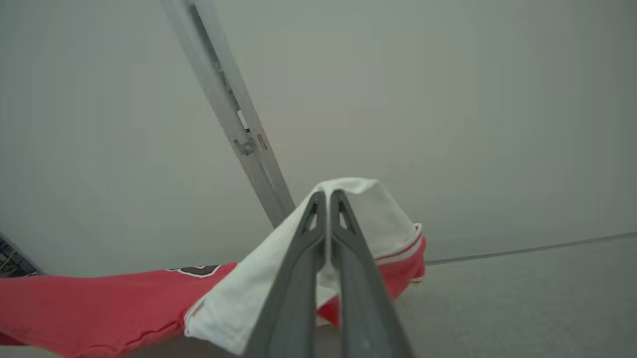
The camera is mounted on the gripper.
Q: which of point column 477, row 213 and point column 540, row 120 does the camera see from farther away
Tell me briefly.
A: That would be point column 477, row 213.
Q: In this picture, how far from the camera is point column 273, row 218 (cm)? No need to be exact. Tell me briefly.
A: That's 57 cm.
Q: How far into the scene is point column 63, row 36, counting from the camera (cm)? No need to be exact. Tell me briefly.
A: Estimated at 46 cm.
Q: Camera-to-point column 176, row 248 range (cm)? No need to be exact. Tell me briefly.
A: Roughly 65 cm from the viewpoint.
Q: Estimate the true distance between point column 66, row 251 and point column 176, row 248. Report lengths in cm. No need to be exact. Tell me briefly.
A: About 41 cm apart.
